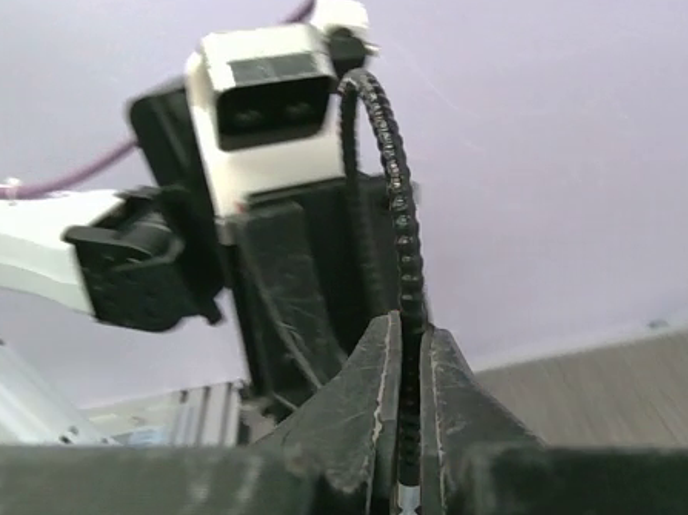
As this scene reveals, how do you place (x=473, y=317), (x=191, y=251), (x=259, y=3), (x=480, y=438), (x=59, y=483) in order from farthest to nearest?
(x=473, y=317)
(x=259, y=3)
(x=191, y=251)
(x=480, y=438)
(x=59, y=483)

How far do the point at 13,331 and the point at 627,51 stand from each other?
794 mm

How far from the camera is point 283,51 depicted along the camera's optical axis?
22.8 cm

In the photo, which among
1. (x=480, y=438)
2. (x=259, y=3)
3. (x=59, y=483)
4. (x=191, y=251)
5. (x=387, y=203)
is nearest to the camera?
(x=59, y=483)

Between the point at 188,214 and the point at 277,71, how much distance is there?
145 mm

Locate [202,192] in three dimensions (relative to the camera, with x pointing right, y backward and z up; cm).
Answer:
(-6.9, -33.9, 3.2)

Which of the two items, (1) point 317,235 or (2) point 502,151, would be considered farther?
(2) point 502,151

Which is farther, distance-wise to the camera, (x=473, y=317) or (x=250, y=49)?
(x=473, y=317)

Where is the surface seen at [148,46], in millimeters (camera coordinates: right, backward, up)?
(-196, -702, 214)

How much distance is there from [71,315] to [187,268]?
55.8 centimetres

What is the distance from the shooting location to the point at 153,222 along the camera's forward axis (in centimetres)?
36.6

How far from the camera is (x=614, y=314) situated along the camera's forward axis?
88.3 centimetres

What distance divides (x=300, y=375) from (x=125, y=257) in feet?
0.474

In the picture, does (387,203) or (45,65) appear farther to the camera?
(45,65)

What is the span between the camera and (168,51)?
2.312 ft

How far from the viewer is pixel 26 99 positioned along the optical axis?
0.724m

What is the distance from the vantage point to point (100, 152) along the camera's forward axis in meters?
0.753

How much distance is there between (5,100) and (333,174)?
0.587m

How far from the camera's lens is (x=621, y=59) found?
2.351ft

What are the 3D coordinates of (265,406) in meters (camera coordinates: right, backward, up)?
(-0.031, -0.278, -0.061)

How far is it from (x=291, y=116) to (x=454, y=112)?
1.741 feet

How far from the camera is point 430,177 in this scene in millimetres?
777

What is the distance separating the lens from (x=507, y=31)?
701 millimetres
